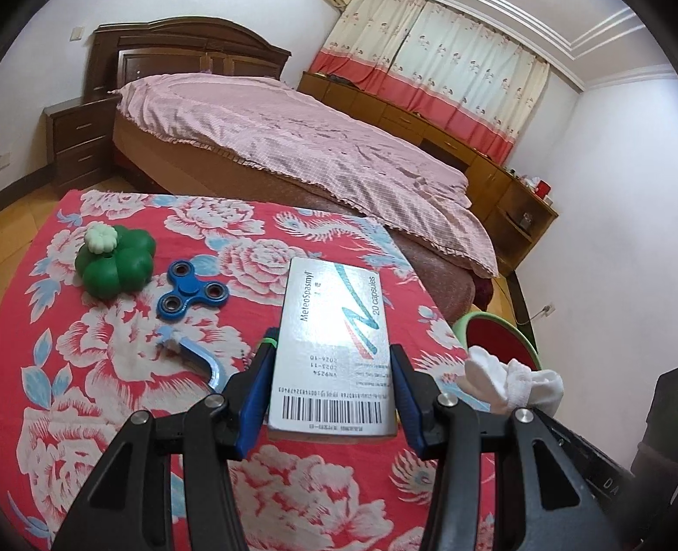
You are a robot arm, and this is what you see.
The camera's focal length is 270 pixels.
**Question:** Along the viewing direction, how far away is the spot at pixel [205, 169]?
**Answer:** The spot at pixel [205, 169] sits about 81.8 centimetres away.

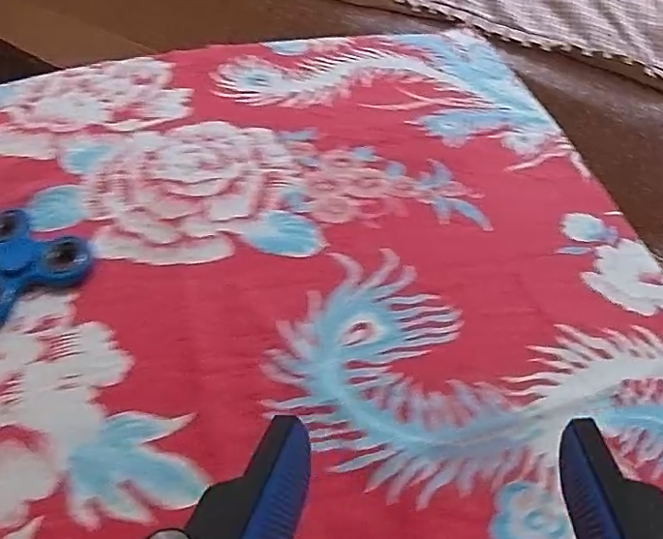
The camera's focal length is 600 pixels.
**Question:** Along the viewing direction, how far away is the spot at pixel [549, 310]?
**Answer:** The spot at pixel [549, 310] sits about 26.3 centimetres away.

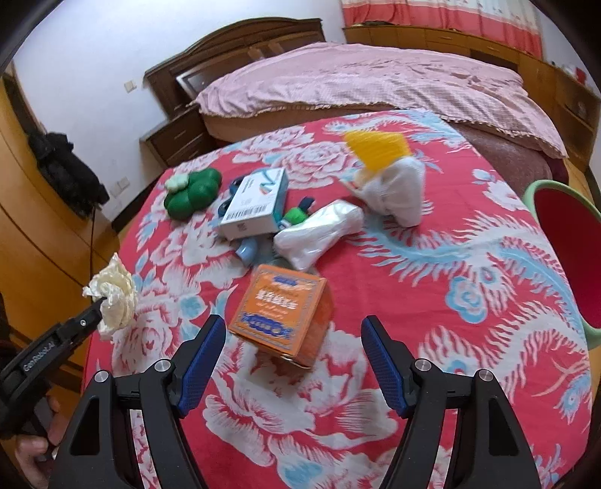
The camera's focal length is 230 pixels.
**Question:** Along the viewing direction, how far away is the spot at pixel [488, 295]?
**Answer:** The spot at pixel [488, 295] sits about 12.7 centimetres away.

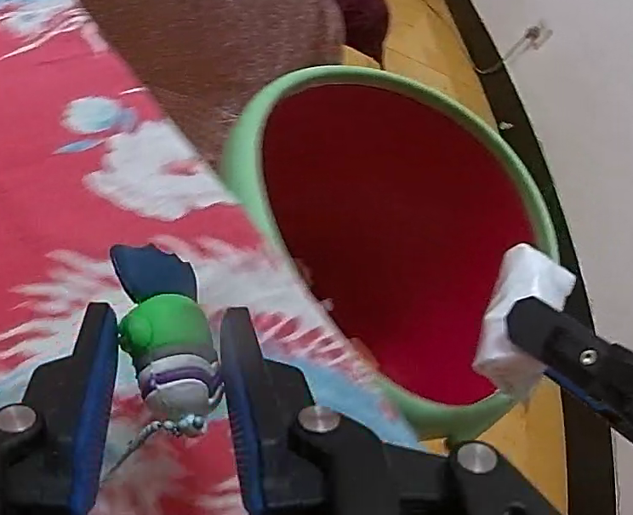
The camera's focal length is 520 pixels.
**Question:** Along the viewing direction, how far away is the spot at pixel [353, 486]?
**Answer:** The spot at pixel [353, 486] sits about 7.2 centimetres away.

